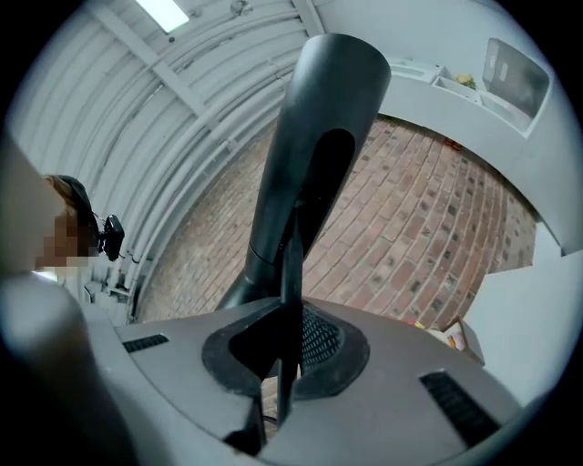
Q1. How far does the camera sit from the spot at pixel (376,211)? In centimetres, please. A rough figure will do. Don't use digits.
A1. Fifty centimetres.

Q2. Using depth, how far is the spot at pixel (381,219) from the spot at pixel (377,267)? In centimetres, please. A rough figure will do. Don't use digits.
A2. Nineteen centimetres.

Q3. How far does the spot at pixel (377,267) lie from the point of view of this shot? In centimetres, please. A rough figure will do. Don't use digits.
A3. Forty-four centimetres.

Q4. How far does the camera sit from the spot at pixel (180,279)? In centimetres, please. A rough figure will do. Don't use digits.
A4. Eighty-five centimetres.

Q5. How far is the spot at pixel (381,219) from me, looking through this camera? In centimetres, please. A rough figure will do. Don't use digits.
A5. Forty-nine centimetres.

